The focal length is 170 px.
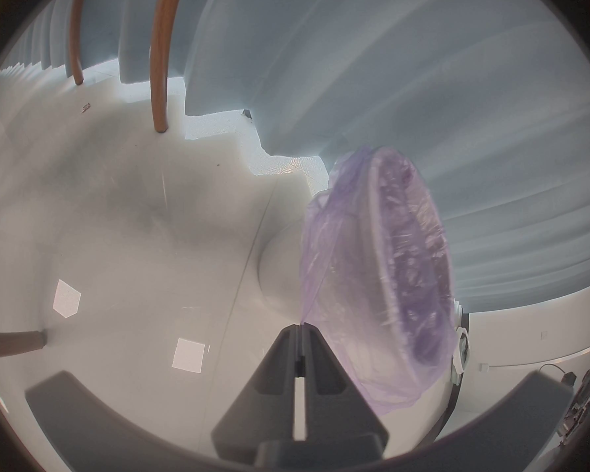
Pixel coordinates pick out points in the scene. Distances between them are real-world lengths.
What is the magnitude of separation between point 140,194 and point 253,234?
0.702ft

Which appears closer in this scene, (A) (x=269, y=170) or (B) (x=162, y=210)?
(B) (x=162, y=210)

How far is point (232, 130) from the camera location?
0.336m

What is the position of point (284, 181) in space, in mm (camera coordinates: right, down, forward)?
(-24, -124, 380)

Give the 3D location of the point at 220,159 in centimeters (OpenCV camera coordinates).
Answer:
(-14.9, -15.3, 30.7)

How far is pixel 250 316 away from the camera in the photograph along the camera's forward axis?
284 mm

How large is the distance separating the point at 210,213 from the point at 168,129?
20.4 cm

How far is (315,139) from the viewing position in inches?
12.30

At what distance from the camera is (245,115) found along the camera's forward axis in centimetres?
36.1

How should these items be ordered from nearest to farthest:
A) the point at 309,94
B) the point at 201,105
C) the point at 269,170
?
1. the point at 309,94
2. the point at 201,105
3. the point at 269,170

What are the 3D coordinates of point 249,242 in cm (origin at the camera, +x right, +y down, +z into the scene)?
(-8.3, 1.2, 30.4)

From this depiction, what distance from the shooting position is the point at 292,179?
394 millimetres

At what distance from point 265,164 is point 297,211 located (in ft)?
0.417

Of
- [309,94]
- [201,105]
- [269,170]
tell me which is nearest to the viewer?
[309,94]

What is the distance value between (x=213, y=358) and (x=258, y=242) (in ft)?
0.743

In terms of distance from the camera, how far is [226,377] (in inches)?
9.51

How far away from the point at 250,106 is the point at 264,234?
0.925 ft

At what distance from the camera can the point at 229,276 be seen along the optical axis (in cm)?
27.2

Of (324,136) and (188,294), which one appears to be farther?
(324,136)

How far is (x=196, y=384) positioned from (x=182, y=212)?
0.991 feet

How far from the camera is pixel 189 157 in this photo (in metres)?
0.274

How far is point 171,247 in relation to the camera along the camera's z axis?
9.12 inches

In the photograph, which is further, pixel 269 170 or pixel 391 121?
pixel 269 170
